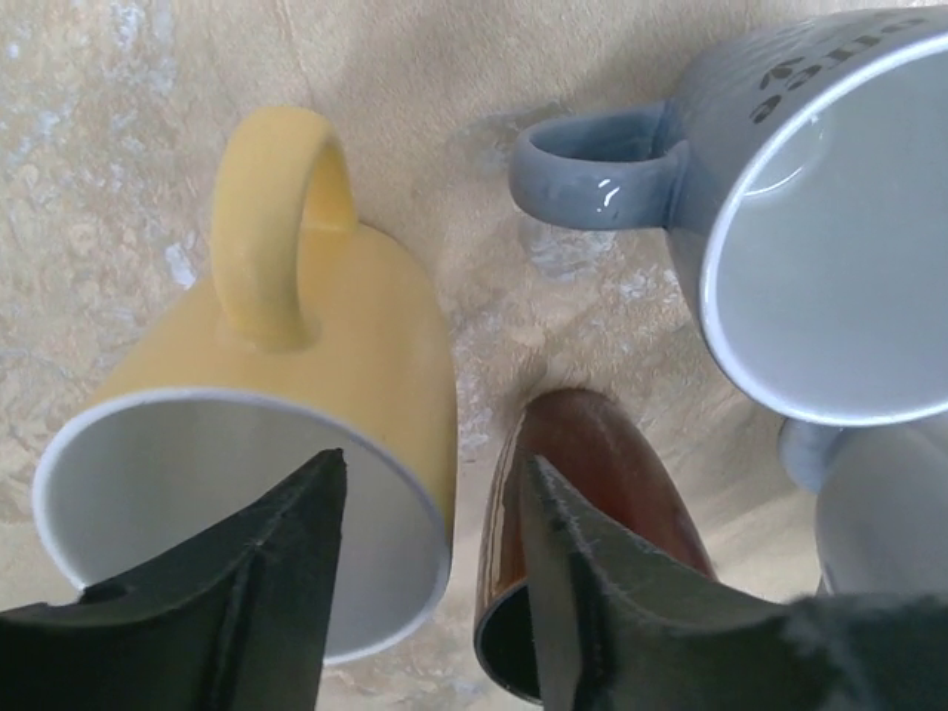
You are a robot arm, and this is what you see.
Question: With focus locked on the blue textured mug seen at [850, 169], does the yellow mug seen at [292, 363] sit behind the focus or in front of the focus?
A) in front of the focus B) behind the focus
Answer: A

Question: As a shutter curtain closes across the frame starting from the left, which is hidden last, the yellow mug seen at [292, 363] or the blue textured mug seen at [850, 169]?
A) the blue textured mug B) the yellow mug
Answer: A

Question: Which way would a fan aimed from the yellow mug seen at [292, 363] at the blue textured mug seen at [850, 169] push the air, right or left as seen by the camera?
A) right B) left
Answer: A

